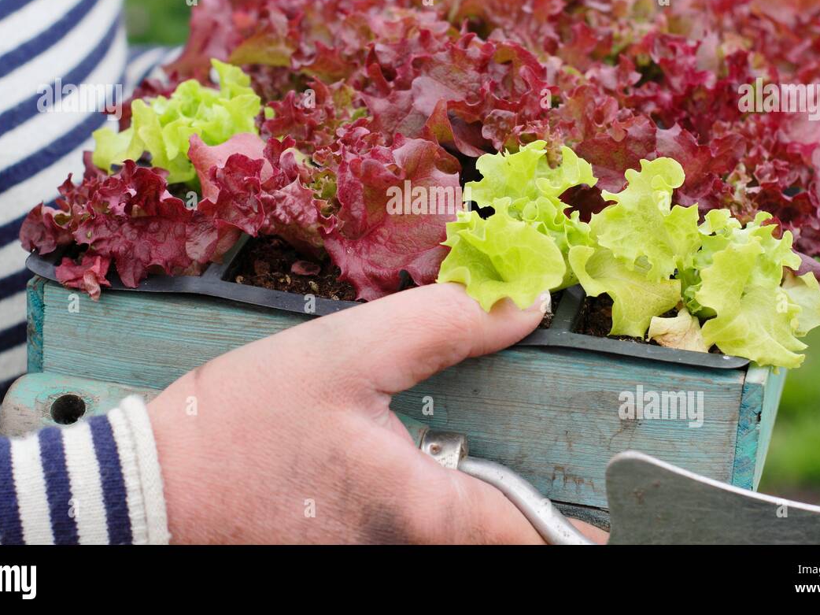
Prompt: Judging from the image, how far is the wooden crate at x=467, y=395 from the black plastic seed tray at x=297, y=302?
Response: Approximately 0.075 m

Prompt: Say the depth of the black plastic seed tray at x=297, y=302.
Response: Approximately 0.633 m

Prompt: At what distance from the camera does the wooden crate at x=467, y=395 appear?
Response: Approximately 0.633 m

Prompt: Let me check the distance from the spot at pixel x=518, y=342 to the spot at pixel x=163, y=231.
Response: Approximately 0.151 m

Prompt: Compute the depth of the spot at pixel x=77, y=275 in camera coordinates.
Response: Approximately 0.648 m

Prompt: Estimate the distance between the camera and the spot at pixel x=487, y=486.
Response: Approximately 0.615 m

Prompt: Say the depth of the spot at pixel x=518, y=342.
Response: Approximately 0.618 m

